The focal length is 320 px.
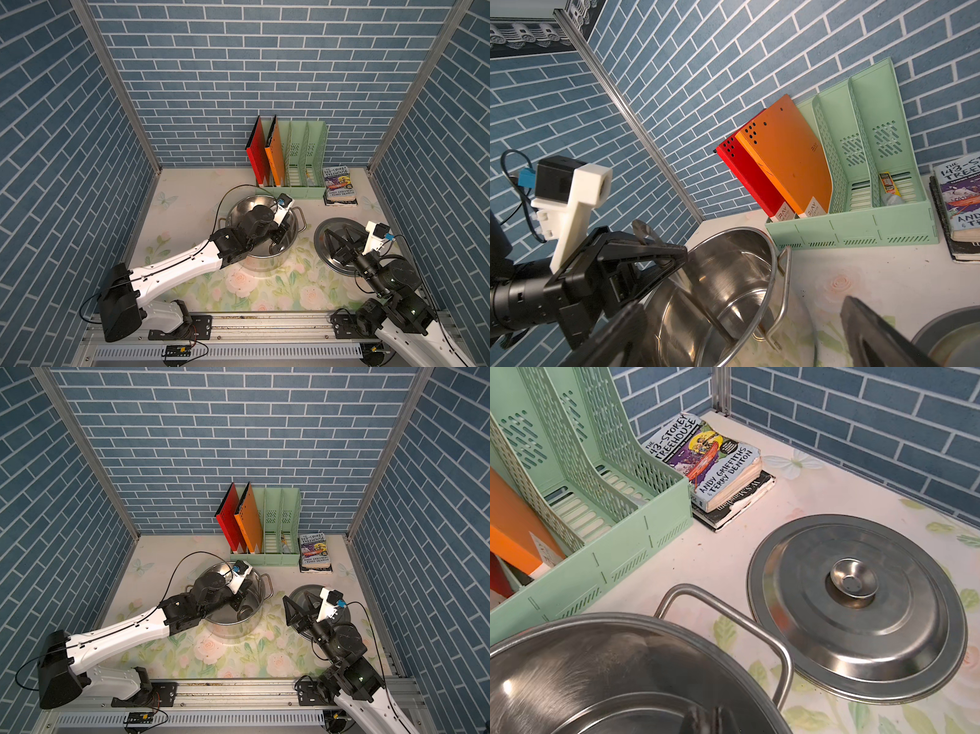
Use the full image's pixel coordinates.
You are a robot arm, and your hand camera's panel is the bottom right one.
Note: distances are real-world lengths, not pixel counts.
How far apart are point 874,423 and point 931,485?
0.14 meters

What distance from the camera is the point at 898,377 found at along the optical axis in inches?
20.46

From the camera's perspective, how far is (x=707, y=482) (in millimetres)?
498

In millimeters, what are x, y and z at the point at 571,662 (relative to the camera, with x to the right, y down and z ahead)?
(-126, 80, 241)

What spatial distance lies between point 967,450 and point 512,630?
0.67 meters

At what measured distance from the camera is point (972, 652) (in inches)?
15.91

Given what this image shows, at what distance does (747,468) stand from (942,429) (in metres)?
0.31

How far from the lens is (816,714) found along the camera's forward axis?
35.5 centimetres

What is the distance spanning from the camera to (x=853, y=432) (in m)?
0.62

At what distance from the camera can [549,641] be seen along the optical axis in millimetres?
218

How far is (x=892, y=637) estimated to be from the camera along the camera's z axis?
1.286 feet

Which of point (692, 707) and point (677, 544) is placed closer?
point (692, 707)

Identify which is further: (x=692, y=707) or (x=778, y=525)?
(x=778, y=525)

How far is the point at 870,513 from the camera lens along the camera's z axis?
0.53m

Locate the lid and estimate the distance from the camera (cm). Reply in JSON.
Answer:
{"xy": [895, 636], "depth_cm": 39.3}

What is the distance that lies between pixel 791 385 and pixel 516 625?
0.60m

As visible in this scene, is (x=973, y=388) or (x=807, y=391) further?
(x=807, y=391)

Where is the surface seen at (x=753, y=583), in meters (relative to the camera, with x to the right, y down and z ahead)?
(0.022, 0.042, 0.438)
